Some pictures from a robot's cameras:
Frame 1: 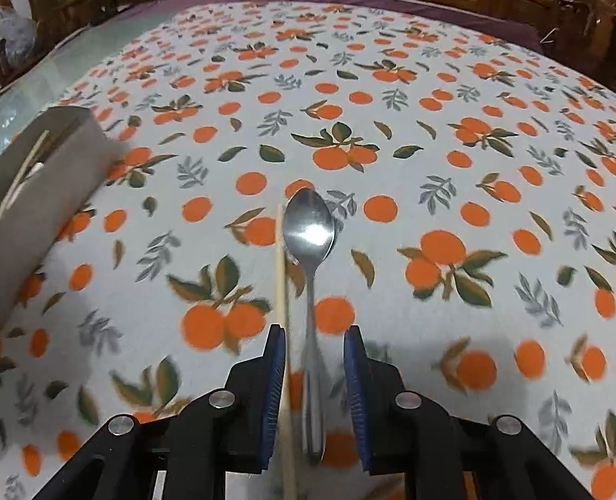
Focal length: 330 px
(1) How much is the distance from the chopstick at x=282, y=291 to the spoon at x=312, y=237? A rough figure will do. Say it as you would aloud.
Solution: three centimetres
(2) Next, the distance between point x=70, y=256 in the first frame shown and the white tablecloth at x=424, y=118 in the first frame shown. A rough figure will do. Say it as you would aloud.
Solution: thirty centimetres
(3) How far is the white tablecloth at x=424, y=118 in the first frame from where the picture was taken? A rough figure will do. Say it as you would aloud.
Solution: twenty-five centimetres
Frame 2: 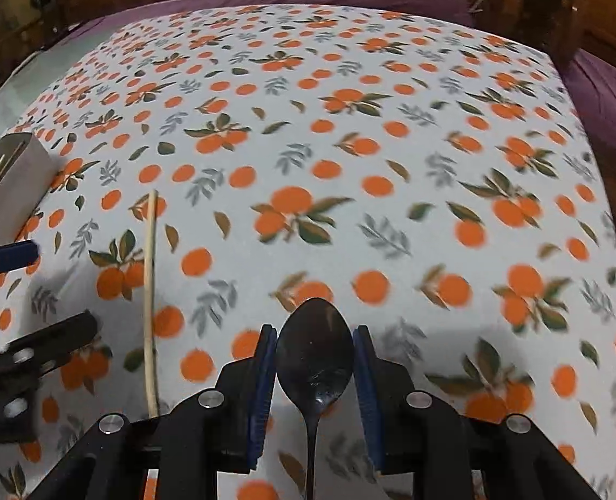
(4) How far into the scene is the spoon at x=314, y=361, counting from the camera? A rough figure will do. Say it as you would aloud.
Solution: eleven centimetres
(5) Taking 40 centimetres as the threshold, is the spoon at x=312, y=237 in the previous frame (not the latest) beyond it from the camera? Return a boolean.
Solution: false
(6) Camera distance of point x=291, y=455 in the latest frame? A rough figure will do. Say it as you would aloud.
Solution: fourteen centimetres
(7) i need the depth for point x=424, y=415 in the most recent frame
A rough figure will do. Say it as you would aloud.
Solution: seven centimetres
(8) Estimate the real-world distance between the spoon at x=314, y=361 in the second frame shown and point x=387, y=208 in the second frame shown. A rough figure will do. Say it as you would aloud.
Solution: thirteen centimetres
